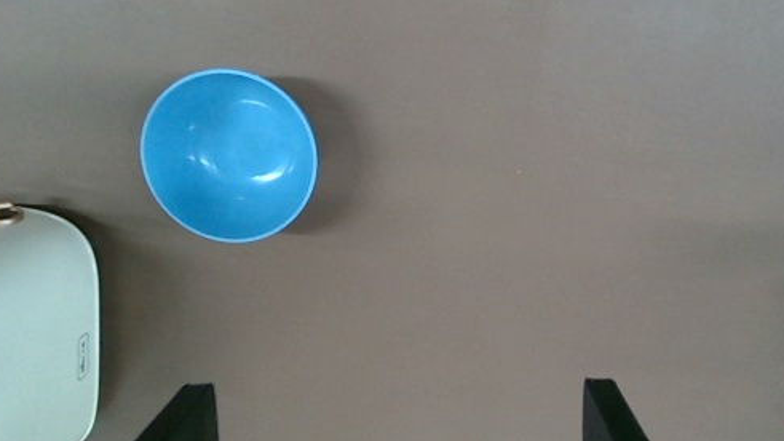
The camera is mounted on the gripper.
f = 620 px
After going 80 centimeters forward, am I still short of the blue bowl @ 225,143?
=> No
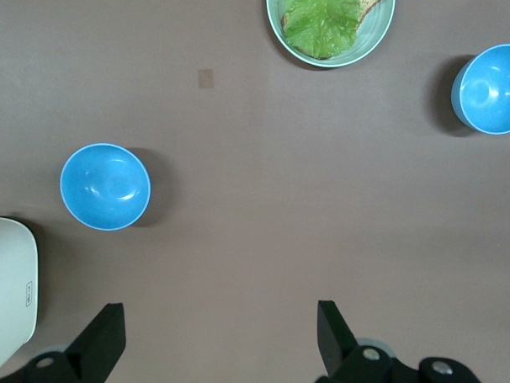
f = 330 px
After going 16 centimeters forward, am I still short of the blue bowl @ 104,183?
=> Yes
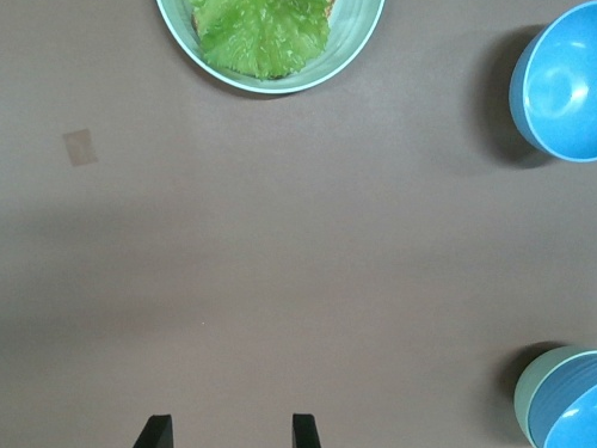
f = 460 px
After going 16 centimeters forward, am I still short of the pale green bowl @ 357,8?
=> Yes
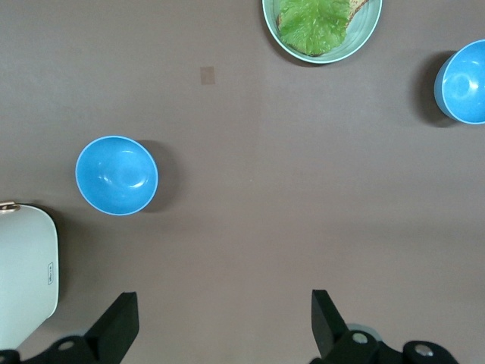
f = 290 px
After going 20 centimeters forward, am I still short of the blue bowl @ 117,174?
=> Yes
